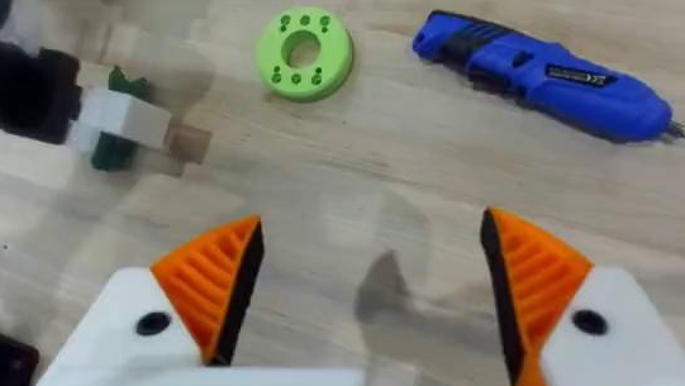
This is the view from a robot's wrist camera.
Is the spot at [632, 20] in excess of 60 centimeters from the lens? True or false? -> false
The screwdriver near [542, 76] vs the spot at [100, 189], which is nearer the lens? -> screwdriver near [542, 76]
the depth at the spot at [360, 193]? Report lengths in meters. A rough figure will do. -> 0.41
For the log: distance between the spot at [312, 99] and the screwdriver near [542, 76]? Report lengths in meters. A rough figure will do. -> 0.20
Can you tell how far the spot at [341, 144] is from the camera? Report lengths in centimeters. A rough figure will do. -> 43
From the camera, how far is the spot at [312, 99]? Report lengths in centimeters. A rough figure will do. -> 43
